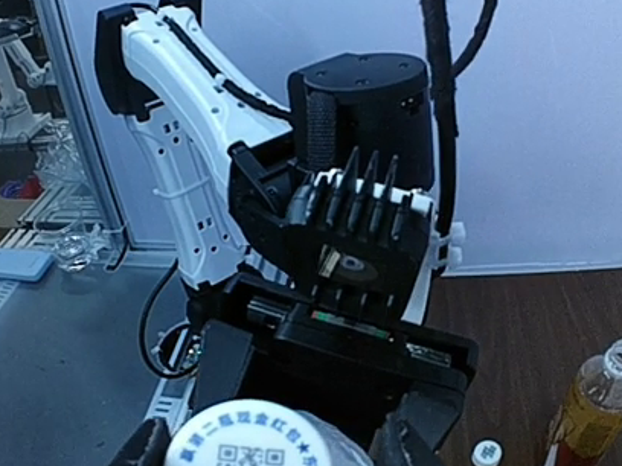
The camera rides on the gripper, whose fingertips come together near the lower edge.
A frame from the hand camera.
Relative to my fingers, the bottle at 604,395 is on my right.
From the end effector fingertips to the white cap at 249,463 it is 19 mm.
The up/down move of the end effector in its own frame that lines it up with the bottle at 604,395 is 217 mm down.
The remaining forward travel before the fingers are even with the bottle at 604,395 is 174 mm.
